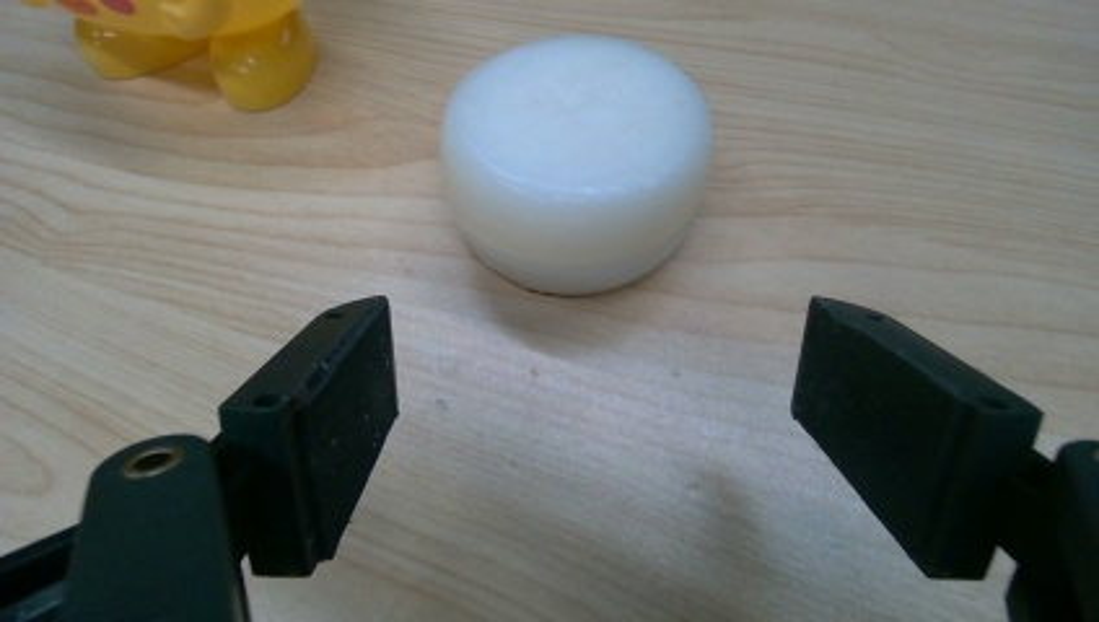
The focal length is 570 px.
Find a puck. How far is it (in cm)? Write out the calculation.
Pixel: (579, 156)
Opposite edges: (444, 165), (708, 165)
Span in the image = 708 - 444 = 264 px
True span ~ 6.0 cm
Distance = focal length * true span / span in the image = 570 * 6.0 / 264 = 13.0 cm
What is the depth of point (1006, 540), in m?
0.063
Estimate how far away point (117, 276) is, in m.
0.156
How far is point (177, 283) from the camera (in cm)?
15.4
